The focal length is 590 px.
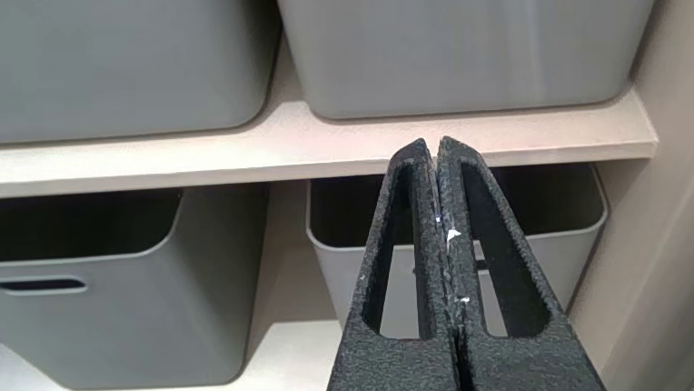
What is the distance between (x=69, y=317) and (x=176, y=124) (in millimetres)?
277

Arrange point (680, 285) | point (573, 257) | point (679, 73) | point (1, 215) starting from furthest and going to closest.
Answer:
point (1, 215) > point (573, 257) > point (680, 285) > point (679, 73)

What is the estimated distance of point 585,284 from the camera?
1.828 ft

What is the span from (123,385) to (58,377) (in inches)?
2.83

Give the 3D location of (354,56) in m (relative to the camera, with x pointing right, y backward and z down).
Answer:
(0.005, -0.367, -0.087)

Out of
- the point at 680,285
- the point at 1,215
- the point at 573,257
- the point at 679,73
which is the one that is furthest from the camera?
the point at 1,215

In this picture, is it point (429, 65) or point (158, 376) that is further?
point (158, 376)

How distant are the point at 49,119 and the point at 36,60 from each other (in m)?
0.05

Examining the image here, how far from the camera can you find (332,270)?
1.703 feet

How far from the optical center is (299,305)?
2.550 feet

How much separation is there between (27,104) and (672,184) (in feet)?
1.41

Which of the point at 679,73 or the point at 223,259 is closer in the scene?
the point at 679,73

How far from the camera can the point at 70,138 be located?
427 mm

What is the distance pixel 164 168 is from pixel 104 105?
2.23 inches

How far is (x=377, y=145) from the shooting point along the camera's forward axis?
0.41m

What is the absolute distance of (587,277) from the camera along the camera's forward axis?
54.9cm

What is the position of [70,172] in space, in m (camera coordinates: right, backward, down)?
(-0.191, -0.418, -0.016)

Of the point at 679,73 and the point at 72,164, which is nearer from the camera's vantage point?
the point at 679,73

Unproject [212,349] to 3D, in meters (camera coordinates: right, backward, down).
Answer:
(-0.147, -0.655, 0.167)

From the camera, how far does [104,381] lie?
71.6cm

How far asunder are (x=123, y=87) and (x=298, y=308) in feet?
1.47

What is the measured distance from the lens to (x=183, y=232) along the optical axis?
0.52 meters

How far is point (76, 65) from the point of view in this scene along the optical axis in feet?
1.22
